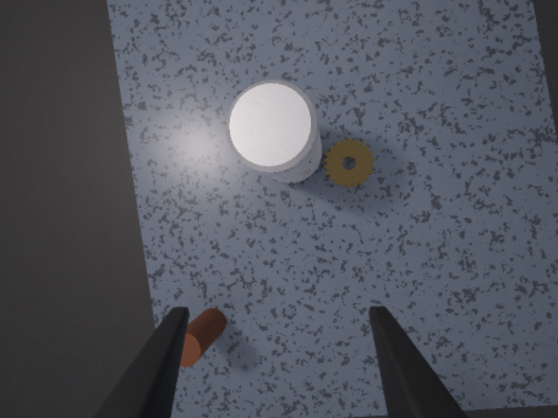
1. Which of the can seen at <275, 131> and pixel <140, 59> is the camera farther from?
Pixel <140, 59>, it's more distant.
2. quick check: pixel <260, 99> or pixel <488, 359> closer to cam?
Pretty sure it's pixel <260, 99>.
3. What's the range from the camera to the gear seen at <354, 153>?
It's roughly 13 inches from the lens.
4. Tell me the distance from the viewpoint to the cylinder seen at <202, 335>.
I'd say 12 inches.
